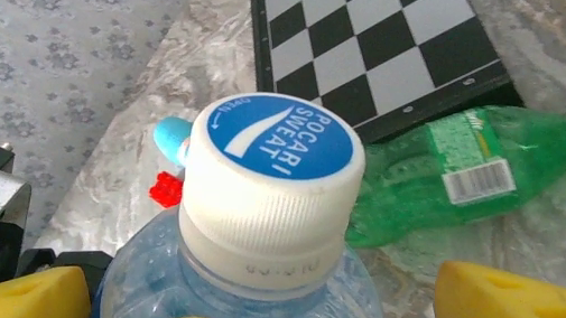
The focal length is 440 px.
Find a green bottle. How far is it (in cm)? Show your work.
Position in the image: (471, 165)
Endpoints: (465, 111), (493, 215)
Size in the image = √((493 - 465)² + (215 - 111)²) = 108 px
Real size ≈ 5.7 cm
Depth = focal length × real size / size in the image = 440 × 5.7 / 108 = 23.2 cm
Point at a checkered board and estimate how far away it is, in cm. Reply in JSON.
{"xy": [369, 29], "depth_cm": 33.5}
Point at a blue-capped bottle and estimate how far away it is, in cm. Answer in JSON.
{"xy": [239, 290], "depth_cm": 7.6}
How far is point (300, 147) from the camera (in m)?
0.074
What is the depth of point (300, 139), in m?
0.076
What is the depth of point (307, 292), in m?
0.083
